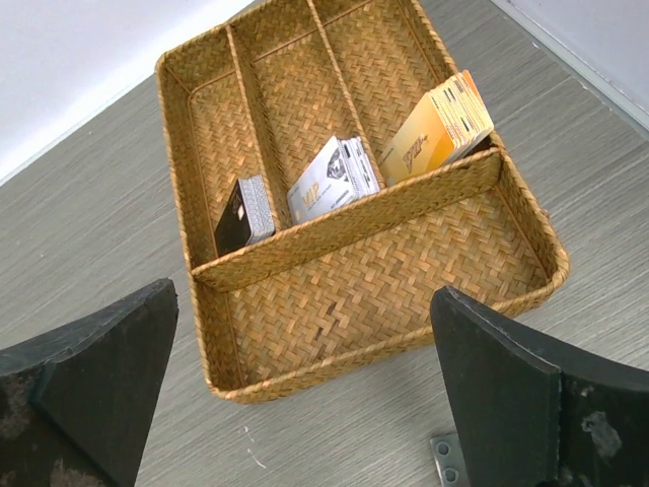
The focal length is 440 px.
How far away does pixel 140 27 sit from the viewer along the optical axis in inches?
20.13

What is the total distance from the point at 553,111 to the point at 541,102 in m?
0.012

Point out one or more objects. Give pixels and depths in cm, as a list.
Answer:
- tan box (346,274): 36.8 cm

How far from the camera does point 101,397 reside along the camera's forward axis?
9.6 cm

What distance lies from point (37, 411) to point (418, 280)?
301 mm

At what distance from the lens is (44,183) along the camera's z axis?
53.4 cm

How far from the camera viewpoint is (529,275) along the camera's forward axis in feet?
1.054

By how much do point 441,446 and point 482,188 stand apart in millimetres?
193

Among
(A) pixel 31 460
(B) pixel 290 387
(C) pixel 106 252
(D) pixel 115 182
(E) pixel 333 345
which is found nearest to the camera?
(A) pixel 31 460

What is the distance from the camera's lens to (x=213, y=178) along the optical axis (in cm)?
44.9

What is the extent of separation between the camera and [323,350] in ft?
1.147

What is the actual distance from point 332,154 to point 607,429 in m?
0.293

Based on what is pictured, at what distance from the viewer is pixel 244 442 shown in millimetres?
346

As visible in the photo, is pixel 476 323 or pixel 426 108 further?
pixel 426 108

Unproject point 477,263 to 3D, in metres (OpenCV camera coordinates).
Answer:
(0.116, 0.015, 0.337)

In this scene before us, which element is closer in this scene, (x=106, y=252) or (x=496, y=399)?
(x=496, y=399)

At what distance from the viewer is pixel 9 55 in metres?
0.469

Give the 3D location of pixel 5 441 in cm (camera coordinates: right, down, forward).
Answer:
(-4.9, 3.1, 6.5)
